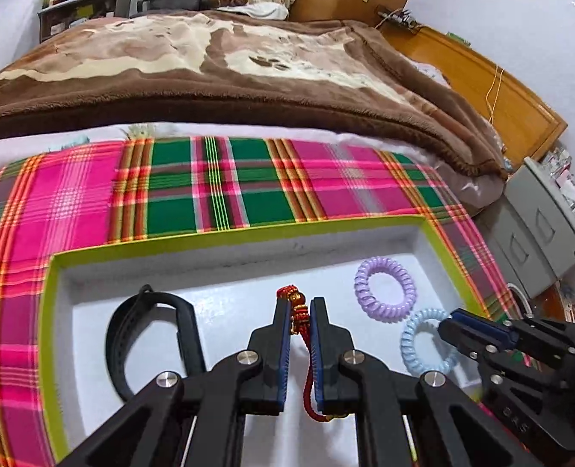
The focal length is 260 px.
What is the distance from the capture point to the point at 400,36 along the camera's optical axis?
1298 mm

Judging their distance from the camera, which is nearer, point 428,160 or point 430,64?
point 428,160

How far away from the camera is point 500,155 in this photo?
0.658 meters

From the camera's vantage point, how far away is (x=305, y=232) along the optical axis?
0.557 feet

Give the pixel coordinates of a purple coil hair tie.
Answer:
(384, 288)

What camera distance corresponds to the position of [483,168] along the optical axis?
57.4cm

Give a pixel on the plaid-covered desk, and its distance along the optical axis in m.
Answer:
(217,183), 0.211 m

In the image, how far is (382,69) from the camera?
3.317ft

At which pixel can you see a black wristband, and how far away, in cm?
(149, 341), 12.3 cm

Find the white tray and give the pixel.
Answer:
[53, 269]

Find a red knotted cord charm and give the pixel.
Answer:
(299,307)

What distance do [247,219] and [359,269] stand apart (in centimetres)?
9.1

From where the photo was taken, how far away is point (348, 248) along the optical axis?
19.6 cm

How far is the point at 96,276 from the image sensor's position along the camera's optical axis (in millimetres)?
124

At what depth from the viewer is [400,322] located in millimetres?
172

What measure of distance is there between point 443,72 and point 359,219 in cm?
154.1

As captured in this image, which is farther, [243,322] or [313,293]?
[313,293]

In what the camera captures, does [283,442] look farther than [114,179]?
No

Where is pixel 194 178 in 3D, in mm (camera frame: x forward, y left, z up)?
(207, 77, 46)

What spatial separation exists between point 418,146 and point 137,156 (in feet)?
1.658

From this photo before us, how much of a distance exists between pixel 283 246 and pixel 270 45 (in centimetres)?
96.5

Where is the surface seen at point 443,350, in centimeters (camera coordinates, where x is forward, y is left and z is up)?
(16.3, -11.9, -9.0)
